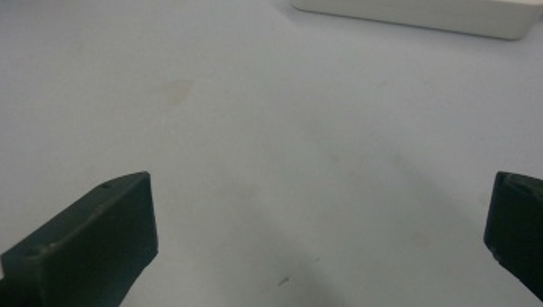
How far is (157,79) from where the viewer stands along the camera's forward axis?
0.231 m

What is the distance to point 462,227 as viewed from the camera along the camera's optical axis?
164mm

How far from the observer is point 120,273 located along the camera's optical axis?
0.077 m

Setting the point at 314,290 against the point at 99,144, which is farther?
the point at 99,144

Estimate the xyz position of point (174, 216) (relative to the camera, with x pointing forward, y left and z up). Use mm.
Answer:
(182, 50, -34)

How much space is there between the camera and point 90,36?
0.846 ft

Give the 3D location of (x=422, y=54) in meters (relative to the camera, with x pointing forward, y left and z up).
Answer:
(0.222, -0.101, 0.066)

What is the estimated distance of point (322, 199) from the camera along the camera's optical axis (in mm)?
178

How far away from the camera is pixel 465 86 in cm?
20.6

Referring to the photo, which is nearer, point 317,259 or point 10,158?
point 317,259

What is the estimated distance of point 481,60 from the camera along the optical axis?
21.6cm

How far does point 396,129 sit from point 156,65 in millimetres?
163

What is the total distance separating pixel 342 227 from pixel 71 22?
0.251 m

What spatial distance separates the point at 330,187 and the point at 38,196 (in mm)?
162

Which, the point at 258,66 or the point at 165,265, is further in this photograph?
the point at 258,66

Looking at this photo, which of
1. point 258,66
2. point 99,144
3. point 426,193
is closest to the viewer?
point 426,193

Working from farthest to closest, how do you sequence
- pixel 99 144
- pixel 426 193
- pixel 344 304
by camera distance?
pixel 99 144, pixel 426 193, pixel 344 304

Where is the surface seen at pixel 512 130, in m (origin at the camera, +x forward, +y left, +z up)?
(0.188, -0.139, 0.013)

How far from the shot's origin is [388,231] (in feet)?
0.548

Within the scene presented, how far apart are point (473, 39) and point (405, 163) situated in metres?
0.111

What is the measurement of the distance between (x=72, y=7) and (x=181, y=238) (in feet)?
0.713

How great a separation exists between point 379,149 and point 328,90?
51mm

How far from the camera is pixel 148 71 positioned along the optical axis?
0.771ft
